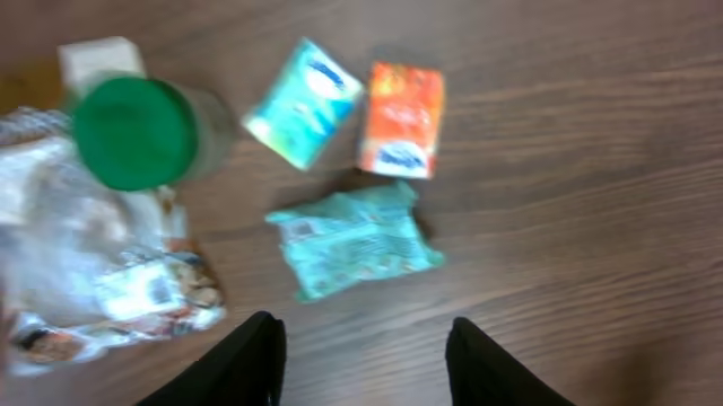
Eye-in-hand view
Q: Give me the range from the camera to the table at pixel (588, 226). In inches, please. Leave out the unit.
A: 11.8
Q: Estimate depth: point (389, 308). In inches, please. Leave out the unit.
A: 12.5
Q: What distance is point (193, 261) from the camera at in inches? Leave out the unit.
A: 11.5
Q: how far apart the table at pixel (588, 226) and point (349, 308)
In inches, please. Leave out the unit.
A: 8.3
